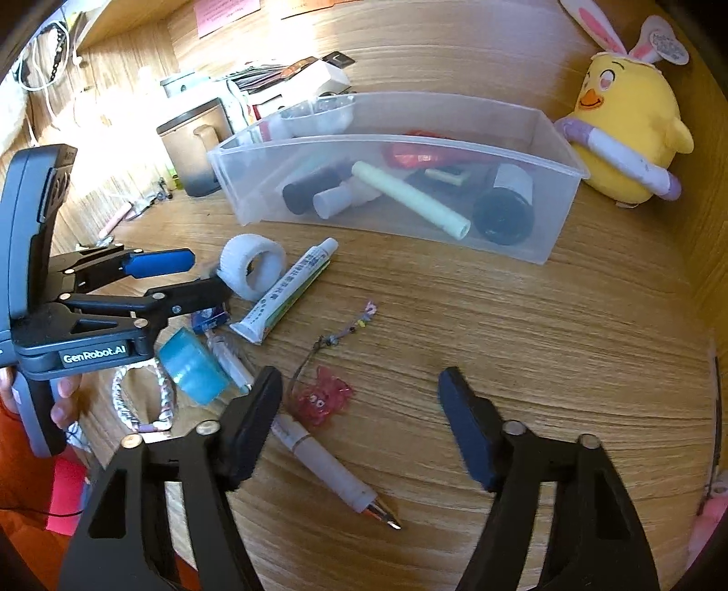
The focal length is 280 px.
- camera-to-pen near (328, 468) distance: 0.098 m
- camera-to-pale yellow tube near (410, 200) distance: 0.163 m
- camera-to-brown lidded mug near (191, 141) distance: 0.239 m
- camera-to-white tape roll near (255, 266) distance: 0.159 m
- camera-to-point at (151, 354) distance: 0.103 m
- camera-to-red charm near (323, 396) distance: 0.127 m
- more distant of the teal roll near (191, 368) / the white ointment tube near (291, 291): the white ointment tube
